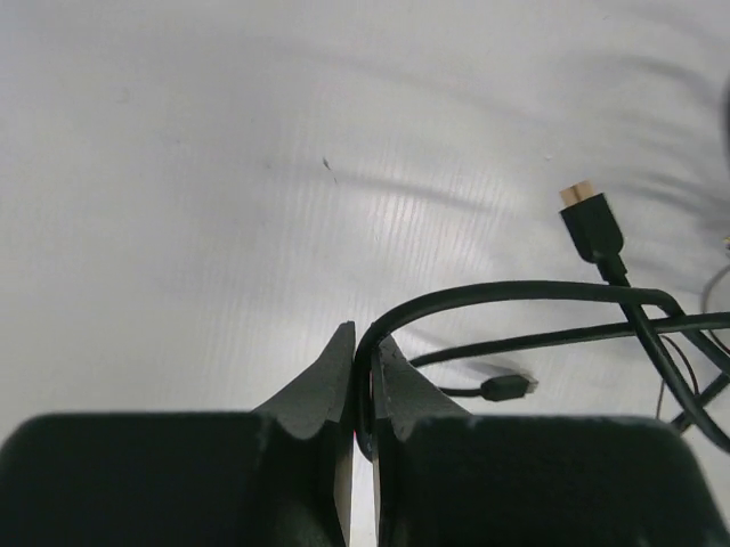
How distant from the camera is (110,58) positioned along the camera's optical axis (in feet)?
0.81

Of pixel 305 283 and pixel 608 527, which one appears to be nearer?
pixel 608 527

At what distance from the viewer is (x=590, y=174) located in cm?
27.9

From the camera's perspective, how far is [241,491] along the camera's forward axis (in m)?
0.03

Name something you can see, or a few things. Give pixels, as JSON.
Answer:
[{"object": "gold-tipped plug", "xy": [591, 223]}]

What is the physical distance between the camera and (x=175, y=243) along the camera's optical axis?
0.27 metres

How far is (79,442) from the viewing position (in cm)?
3.2

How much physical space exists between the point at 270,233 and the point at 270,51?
104 millimetres

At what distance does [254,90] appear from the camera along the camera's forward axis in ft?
0.83

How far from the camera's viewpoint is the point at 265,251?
0.28 meters

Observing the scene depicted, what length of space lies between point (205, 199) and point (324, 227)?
0.238ft

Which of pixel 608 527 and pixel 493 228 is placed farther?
pixel 493 228

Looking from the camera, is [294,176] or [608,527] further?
[294,176]

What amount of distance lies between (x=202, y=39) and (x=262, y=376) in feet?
0.68

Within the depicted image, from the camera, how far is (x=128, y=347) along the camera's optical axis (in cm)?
28.7

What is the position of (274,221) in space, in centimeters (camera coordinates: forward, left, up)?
(27.4, 5.0, 3.9)

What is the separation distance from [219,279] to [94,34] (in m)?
0.15

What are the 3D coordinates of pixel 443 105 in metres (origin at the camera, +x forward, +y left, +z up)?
(0.263, -0.053, 0.108)
